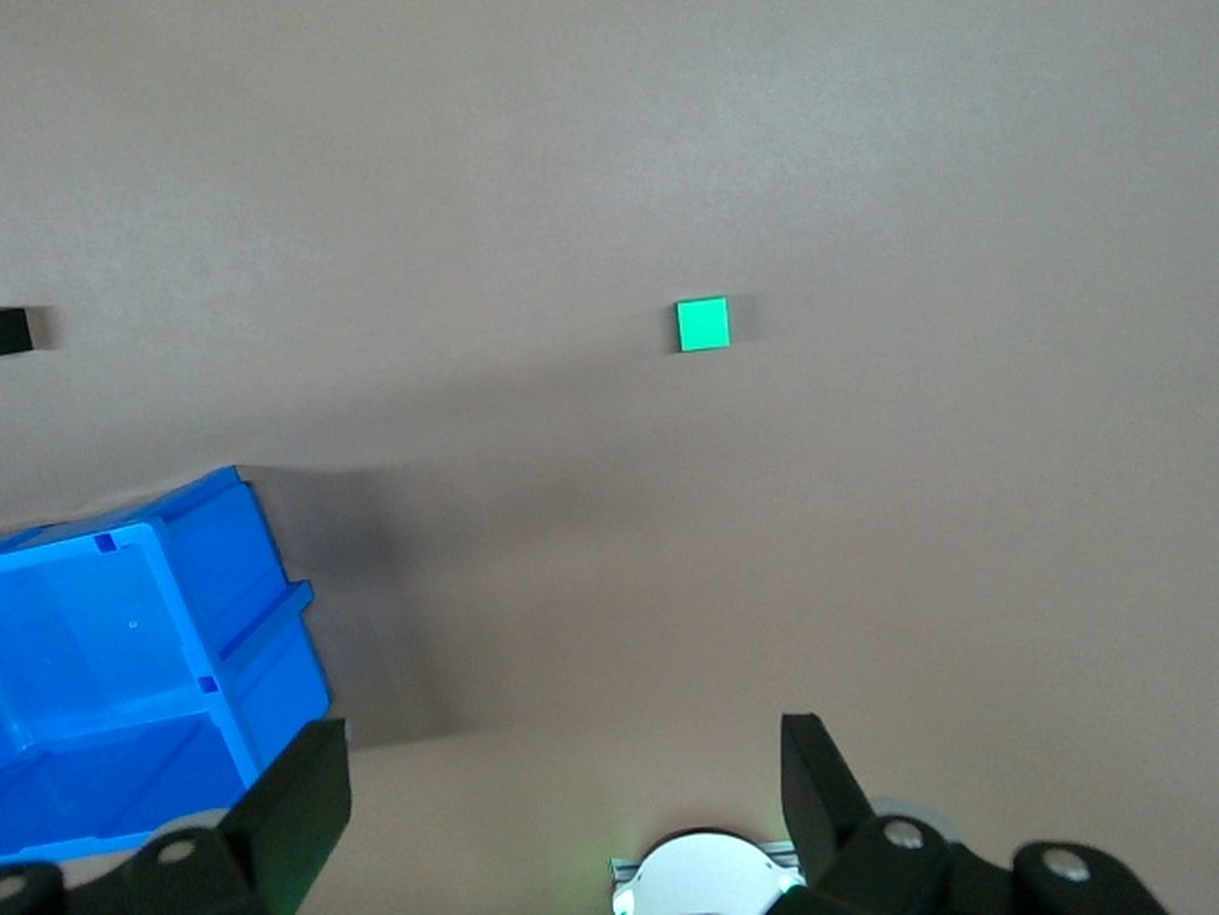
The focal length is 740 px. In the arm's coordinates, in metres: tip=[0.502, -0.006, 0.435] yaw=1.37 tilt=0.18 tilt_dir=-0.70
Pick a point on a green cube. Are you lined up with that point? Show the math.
Green cube: pixel (699, 315)
Going straight down, the gripper lands at: (641, 387)
Gap right in the image ≈ 0.043 m
Gap up in the image ≈ 0.058 m
Image right, in the arm's axes = (cos(yaw), sin(yaw)) = (cos(1.37), sin(1.37)) = (0.199, 0.980)
Image up, in the arm's axes = (-sin(yaw), cos(yaw)) = (-0.980, 0.199)
Move = gap right × image right + gap up × image up = 0.043 × (0.199, 0.980) + 0.058 × (-0.980, 0.199) = (-0.048, 0.054) m
Goal = tip + move = (0.502, -0.006) + (-0.048, 0.054) = (0.454, 0.048) m
Length of the move = √((-0.048)² + 0.054²) = 0.072 m
Lined up (within 0.02 m)? 0.072 ≥ 0.02, so no
